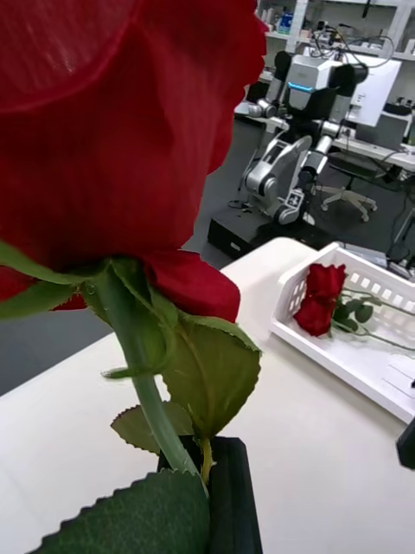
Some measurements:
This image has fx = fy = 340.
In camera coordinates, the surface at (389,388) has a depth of 60.3 centimetres.
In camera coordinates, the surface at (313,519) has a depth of 41.9 centimetres.
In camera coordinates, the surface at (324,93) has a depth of 180.0 centimetres.
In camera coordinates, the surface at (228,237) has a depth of 229.6 centimetres.
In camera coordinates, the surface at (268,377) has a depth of 59.2 centimetres.
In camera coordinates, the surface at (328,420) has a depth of 53.9 centimetres.
